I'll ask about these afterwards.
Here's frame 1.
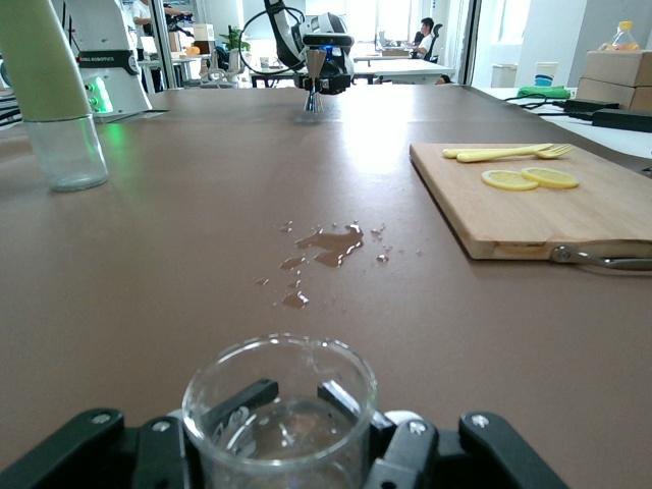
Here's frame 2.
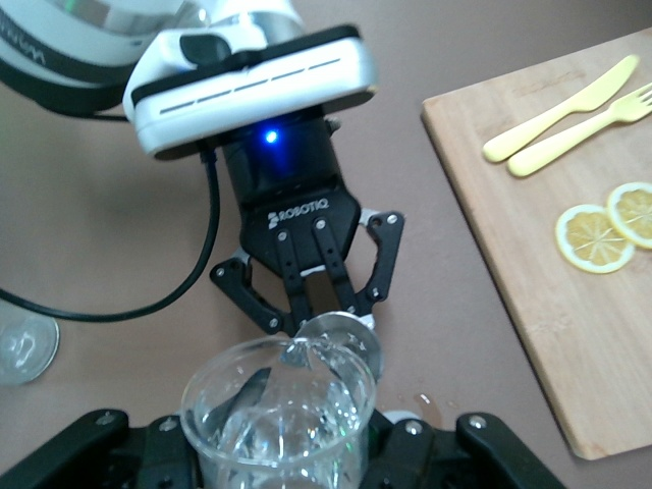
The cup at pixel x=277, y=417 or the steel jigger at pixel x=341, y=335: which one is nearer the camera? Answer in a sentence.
The cup is closer.

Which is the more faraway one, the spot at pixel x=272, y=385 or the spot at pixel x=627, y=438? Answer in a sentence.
That would be the spot at pixel x=627, y=438.

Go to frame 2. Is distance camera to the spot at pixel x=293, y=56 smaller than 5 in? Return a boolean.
False

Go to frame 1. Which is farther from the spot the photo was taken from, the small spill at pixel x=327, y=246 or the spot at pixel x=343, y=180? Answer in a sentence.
The spot at pixel x=343, y=180 is farther.

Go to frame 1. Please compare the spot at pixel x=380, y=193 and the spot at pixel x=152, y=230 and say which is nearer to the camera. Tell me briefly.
The spot at pixel x=152, y=230.

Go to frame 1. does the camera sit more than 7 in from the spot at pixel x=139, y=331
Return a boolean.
True

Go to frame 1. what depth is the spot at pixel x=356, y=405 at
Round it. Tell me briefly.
Close to 5 in.

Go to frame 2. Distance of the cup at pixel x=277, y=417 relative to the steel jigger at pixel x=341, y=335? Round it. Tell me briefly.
About 3 in apart.

